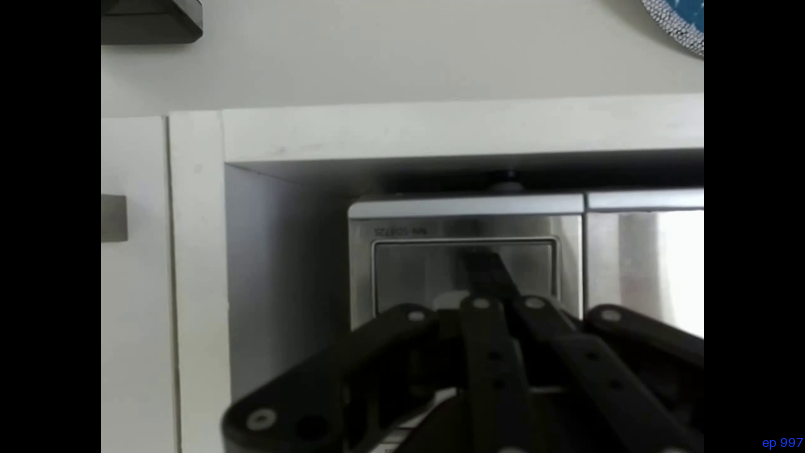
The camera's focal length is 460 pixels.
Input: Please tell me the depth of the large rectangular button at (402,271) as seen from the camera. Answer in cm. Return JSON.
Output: {"value_cm": 17.1}
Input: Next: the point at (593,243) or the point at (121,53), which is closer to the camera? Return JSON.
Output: {"value": "point at (593,243)"}
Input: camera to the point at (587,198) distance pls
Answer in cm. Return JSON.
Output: {"value_cm": 17.1}
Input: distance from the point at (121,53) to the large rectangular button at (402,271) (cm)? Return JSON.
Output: {"value_cm": 51.5}
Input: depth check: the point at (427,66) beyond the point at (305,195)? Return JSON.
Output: {"value": true}
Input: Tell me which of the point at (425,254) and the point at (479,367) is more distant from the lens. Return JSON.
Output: {"value": "point at (425,254)"}
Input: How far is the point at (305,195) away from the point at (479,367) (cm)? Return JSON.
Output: {"value_cm": 21.7}
